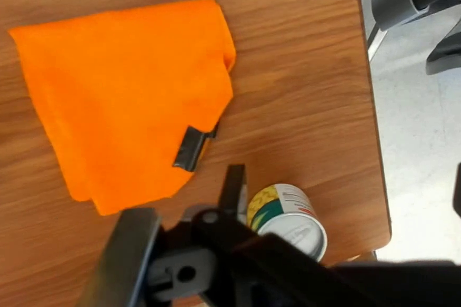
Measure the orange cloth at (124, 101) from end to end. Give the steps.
Real size ≈ 15.6 cm
Opposite edges: (44, 126), (229, 70)
Size in pixels = sqrt((229 - 44)^2 + (126 - 70)^2) = 193 px
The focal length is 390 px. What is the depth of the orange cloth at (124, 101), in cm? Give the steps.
Distance = focal length * real size / size in pixels = 390 * 15.6 / 193 = 31.5 cm
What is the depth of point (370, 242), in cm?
42.0
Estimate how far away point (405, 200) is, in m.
1.35
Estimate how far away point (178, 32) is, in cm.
30.7
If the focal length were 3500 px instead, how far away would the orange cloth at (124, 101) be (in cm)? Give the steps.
Distance = focal length * real size / size in pixels = 3500 * 15.6 / 193 = 282.9 cm
